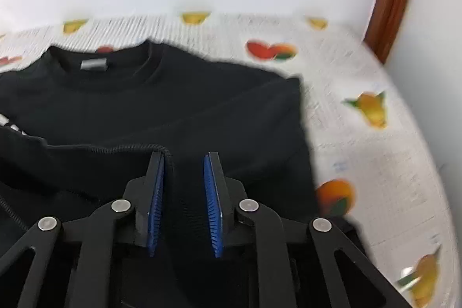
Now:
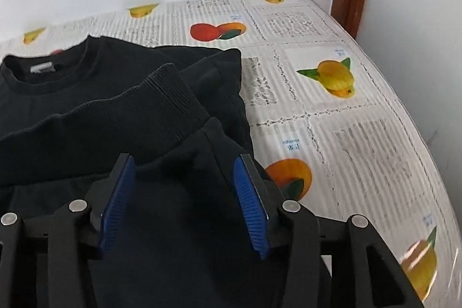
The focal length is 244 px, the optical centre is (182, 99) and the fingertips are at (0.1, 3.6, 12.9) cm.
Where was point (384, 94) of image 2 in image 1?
[411, 127]
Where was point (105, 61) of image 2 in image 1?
[167, 69]
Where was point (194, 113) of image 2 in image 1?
[266, 134]
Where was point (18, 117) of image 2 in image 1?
[67, 113]
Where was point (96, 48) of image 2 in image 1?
[159, 54]
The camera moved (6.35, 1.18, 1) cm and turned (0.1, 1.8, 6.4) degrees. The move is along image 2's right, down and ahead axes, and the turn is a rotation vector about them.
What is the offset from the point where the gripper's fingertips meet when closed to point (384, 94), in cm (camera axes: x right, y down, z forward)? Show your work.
Same point in image 1: (411, 127)
Lens distortion: too large to triangulate
Depth ≈ 22.0 cm
Right of the camera ≈ 24.7 cm
Down from the camera ≈ -0.6 cm
Offset = (right, down, depth) - fingertips = (24.7, -0.6, 22.0) - (0.1, 3.6, 12.9) = (24.6, -4.2, 9.1) cm
Between the fingers? no
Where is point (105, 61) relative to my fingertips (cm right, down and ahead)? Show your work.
Same point in image 1: (167, 69)
Lens distortion: too large to triangulate
Depth ≈ 28.0 cm
Right of the camera ≈ -9.3 cm
Down from the camera ≈ -4.5 cm
Offset = (right, down, depth) - fingertips = (-9.3, -4.5, 28.0) - (0.1, 3.6, 12.9) = (-9.4, -8.1, 15.1) cm
Between the fingers? no
